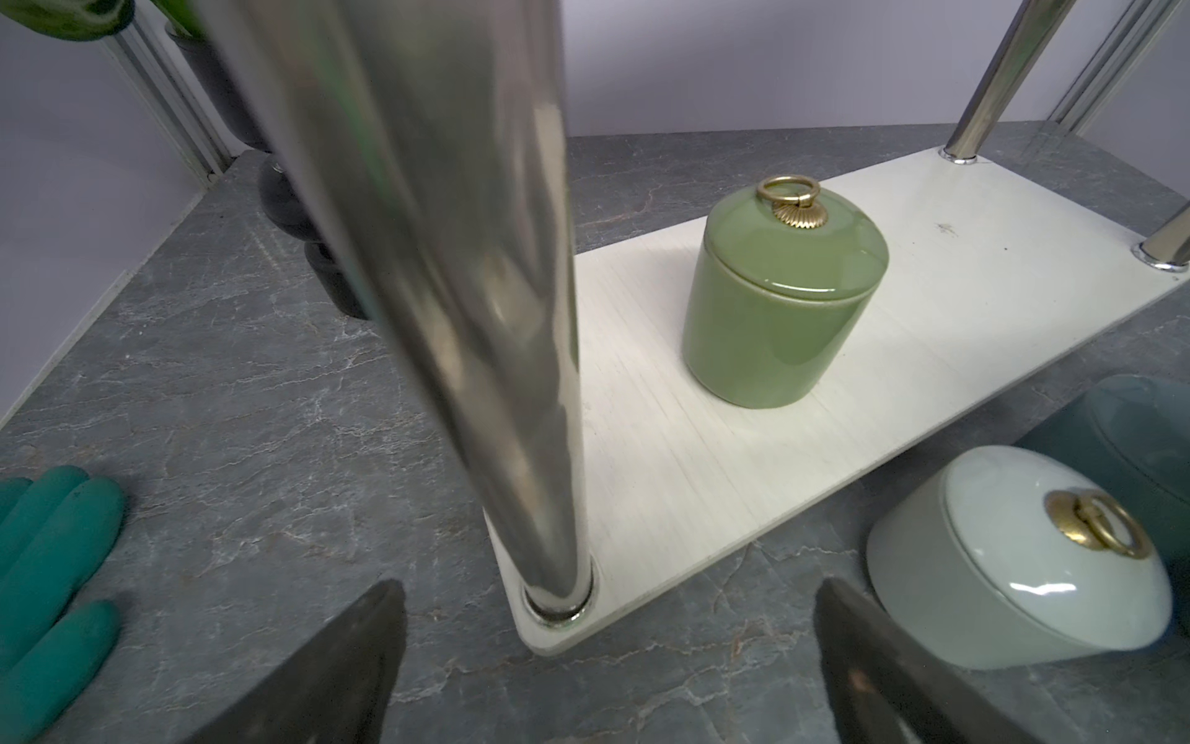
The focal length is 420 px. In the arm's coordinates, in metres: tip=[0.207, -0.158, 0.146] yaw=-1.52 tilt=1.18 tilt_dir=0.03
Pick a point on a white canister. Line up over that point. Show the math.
White canister: at (1014, 569)
Spot straight below the gripper: (588, 678)
Error right in the picture ≈ 0.153 m
Error up in the picture ≈ 0.021 m
Picture right, in the arm's axes = (cos(yaw), sin(yaw)) = (cos(-1.52), sin(-1.52)) = (0.051, -0.999)
Picture up, in the arm's axes = (-sin(yaw), cos(yaw)) = (0.999, 0.051)
Move = error right × picture right + error up × picture up = 0.153 × (0.051, -0.999) + 0.021 × (0.999, 0.051) = (0.029, -0.152) m
Target = tip + move = (0.207, -0.158) + (0.029, -0.152) = (0.236, -0.310) m
Length of the move = √(0.029² + (-0.152)²) = 0.155 m
Lined up before moving (within 0.02 m)? 0.155 ≥ 0.02, so no
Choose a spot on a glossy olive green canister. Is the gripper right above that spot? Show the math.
Glossy olive green canister: at (791, 267)
Spot straight below the gripper: (588, 678)
Error right in the picture ≈ 0.073 m
Error up in the picture ≈ 0.106 m
Picture right, in the arm's axes = (cos(yaw), sin(yaw)) = (cos(-1.52), sin(-1.52)) = (0.051, -0.999)
Picture up, in the arm's axes = (-sin(yaw), cos(yaw)) = (0.999, 0.051)
Move = error right × picture right + error up × picture up = 0.073 × (0.051, -0.999) + 0.106 × (0.999, 0.051) = (0.110, -0.068) m
Target = tip + move = (0.207, -0.158) + (0.110, -0.068) = (0.317, -0.226) m
Length of the move = √(0.110² + (-0.068)²) = 0.129 m
Lined up (within 0.02 m)? 0.129 ≥ 0.02, so no
